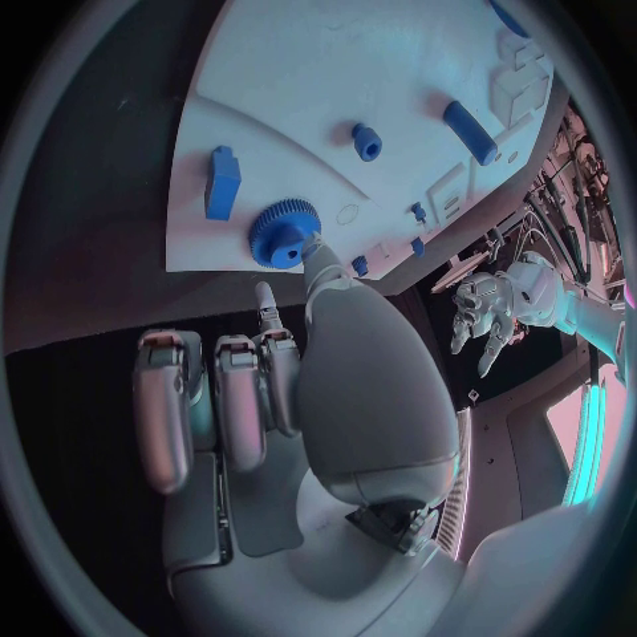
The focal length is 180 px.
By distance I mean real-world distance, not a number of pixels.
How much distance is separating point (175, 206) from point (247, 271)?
0.098m

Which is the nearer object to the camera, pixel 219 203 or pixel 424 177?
pixel 219 203

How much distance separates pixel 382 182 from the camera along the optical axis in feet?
0.385

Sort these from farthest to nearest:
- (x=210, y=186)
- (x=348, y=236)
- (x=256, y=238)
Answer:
(x=348, y=236) > (x=256, y=238) > (x=210, y=186)

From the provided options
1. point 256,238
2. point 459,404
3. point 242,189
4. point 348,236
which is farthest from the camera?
point 459,404

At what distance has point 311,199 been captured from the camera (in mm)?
123

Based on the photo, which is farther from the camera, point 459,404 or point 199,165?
point 459,404

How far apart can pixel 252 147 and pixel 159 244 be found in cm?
8.8

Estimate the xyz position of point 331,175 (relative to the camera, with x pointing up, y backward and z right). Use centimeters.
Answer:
(8.0, -10.9, 1.2)

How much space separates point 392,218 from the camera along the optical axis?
0.610 ft

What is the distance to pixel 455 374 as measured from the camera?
76.89 inches

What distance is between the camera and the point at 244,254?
0.145m

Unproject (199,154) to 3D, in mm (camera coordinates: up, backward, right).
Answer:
(66, -64, -57)

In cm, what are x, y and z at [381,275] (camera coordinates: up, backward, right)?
(7.5, -36.2, 14.5)

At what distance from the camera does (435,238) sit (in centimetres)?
30.2

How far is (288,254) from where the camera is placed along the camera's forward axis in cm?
13.2

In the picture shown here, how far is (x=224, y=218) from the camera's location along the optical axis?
0.076 metres

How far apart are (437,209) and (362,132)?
18.5 cm

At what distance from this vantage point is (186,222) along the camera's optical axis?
0.091 meters

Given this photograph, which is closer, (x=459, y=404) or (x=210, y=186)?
(x=210, y=186)

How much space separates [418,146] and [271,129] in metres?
0.104

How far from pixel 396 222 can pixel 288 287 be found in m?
0.160

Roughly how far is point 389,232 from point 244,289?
19.5 centimetres
